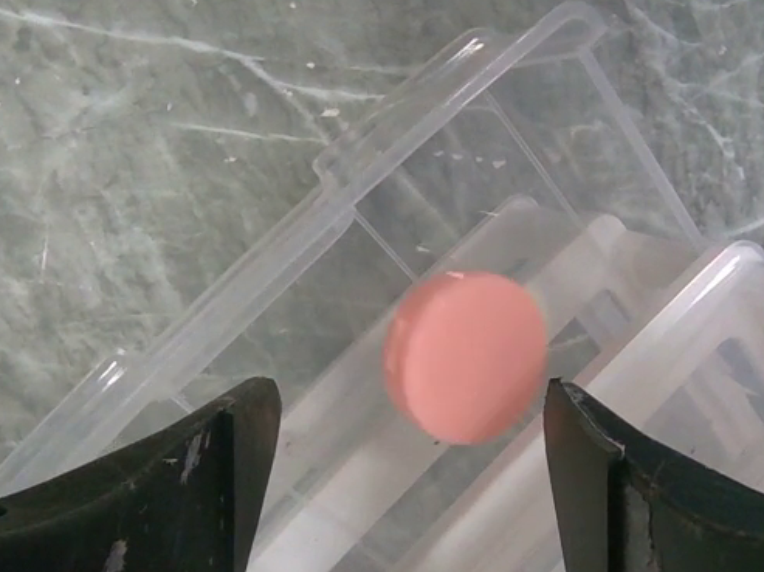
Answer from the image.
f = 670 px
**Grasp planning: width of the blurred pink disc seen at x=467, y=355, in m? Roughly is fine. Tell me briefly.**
For the blurred pink disc seen at x=467, y=355, the width is 0.05 m.

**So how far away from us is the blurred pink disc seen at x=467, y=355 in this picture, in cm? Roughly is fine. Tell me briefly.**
The camera sees the blurred pink disc seen at x=467, y=355 at a depth of 21 cm.

